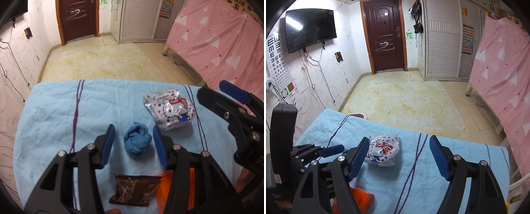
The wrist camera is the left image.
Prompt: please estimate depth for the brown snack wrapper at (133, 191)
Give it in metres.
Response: about 0.071 metres

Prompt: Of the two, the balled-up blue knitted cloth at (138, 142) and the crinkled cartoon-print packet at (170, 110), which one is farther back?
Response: the crinkled cartoon-print packet

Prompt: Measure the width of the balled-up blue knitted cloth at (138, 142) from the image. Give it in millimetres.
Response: about 30 millimetres

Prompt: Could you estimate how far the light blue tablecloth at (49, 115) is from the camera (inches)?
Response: about 4.7 inches

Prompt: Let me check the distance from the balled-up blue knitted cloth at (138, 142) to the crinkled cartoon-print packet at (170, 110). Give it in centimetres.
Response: about 5.9 centimetres

